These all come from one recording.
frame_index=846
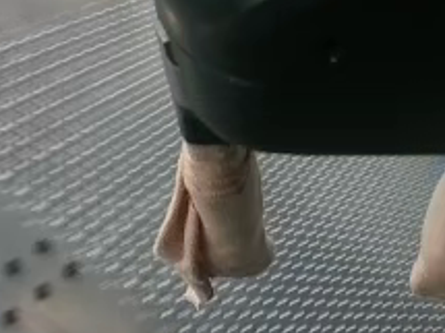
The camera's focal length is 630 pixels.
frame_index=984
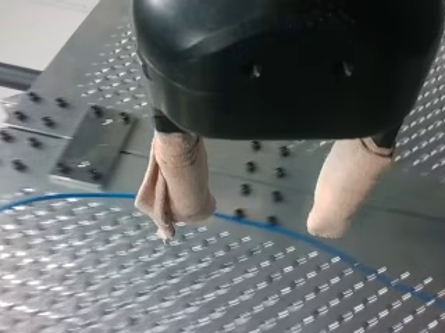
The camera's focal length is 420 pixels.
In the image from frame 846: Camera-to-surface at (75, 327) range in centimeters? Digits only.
48.8

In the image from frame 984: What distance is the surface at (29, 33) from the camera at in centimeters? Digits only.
162.8

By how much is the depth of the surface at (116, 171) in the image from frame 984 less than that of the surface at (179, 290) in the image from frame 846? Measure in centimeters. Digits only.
13.6

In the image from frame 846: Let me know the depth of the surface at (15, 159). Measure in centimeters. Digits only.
57.8

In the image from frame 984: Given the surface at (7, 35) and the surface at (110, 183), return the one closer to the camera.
surface at (110, 183)

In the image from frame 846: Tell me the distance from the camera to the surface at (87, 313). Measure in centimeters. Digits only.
50.1

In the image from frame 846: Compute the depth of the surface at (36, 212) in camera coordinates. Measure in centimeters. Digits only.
54.9

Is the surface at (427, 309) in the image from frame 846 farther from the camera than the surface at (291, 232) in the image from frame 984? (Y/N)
Y

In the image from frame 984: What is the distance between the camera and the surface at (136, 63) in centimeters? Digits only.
51.6

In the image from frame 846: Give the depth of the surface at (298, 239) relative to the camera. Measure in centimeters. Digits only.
64.7

